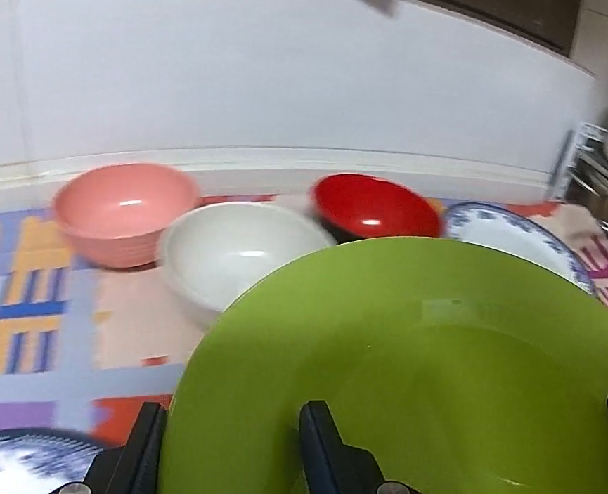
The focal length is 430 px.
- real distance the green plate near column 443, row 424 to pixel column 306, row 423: 6.3 cm
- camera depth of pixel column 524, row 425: 14.3 cm
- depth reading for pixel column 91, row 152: 38.6 cm
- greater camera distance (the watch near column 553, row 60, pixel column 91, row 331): no watch in this image
